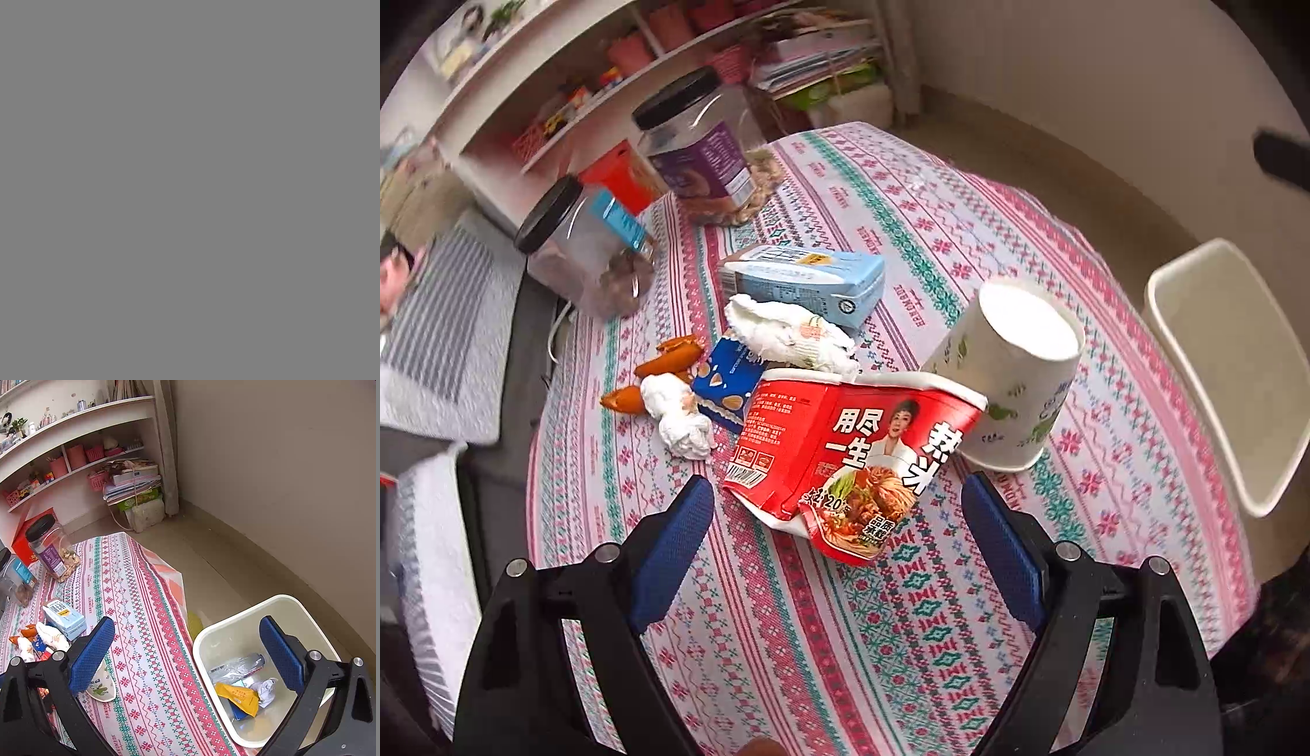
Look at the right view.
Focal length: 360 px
**Question:** What's the camera's distance to the crushed red noodle cup seen at (845, 447) (cm)? Reply in plain English.
**Answer:** Somewhere near 16.8 centimeters.

**Question:** When you look at this picture and think about how far things are from the camera, which would you say is nearer, the tablecloth seen at (962, 610) or the upturned paper cup seen at (1014, 379)? Reply in plain English.
**Answer:** Looks like the upturned paper cup.

**Question:** Depth estimate for pixel (856, 476), please. (Unit: cm) Reply in plain English.
**Answer:** Roughly 14.9 centimeters from the viewpoint.

**Question:** Checking: how far is pixel (648, 148) from my camera right now (cm)? Reply in plain English.
**Answer:** I'd say 25.4 centimeters.

**Question:** Pixel (870, 501) is how far from the camera (cm)? Reply in plain English.
**Answer:** Close to 13.4 centimeters.

**Question:** Along the viewing direction, how far away is pixel (943, 320) (cm)? Reply in plain English.
**Answer:** That's 23.4 centimeters.

